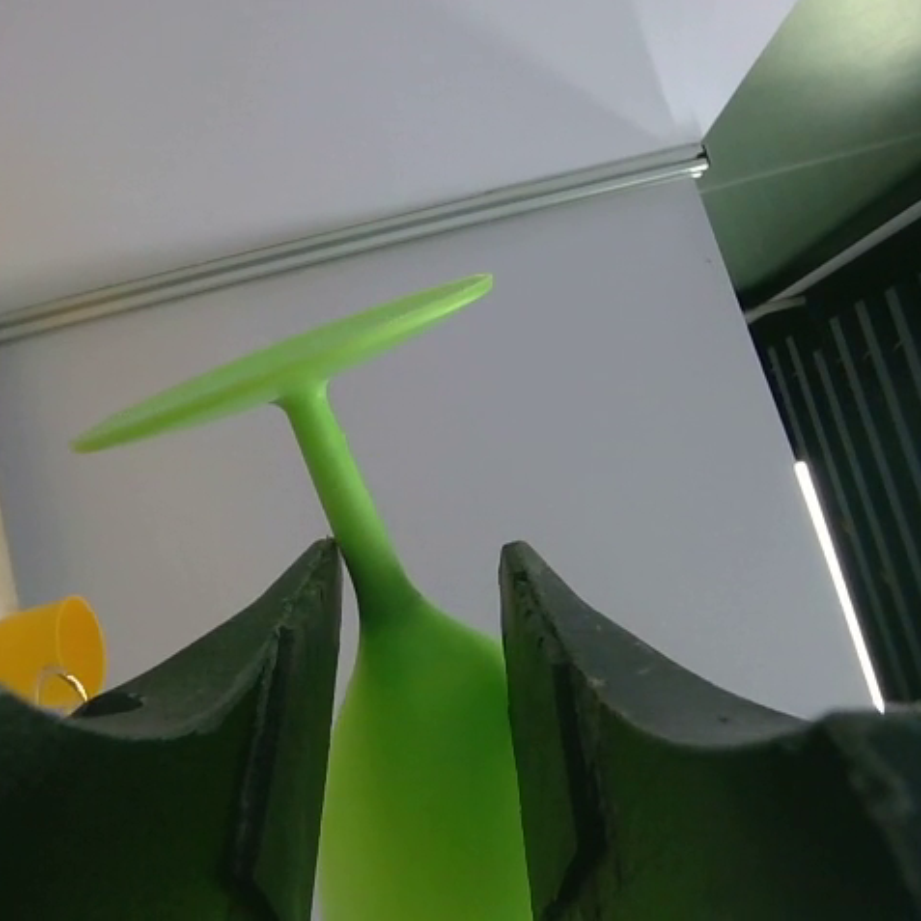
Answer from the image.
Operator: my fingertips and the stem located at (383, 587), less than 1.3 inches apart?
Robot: Yes.
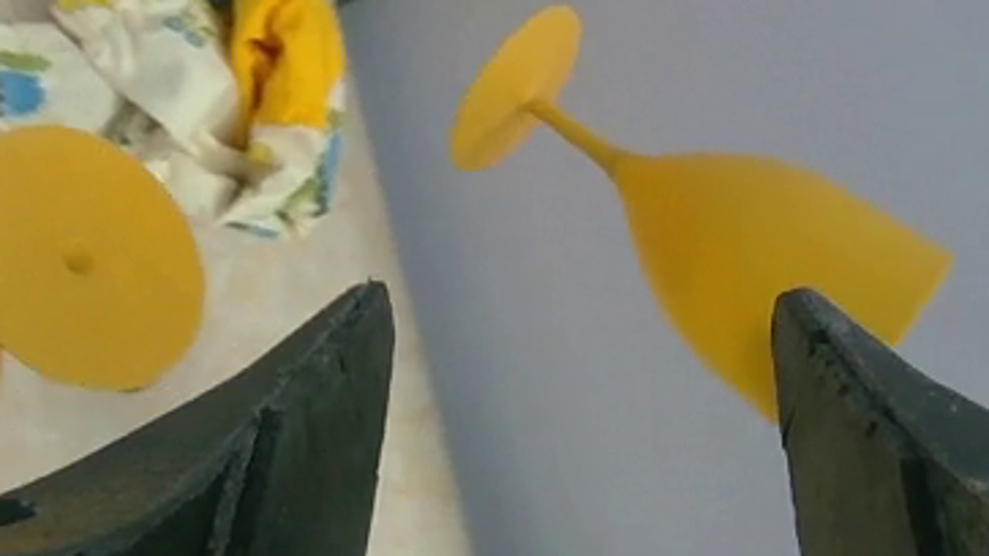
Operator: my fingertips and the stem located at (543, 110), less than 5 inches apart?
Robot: No.
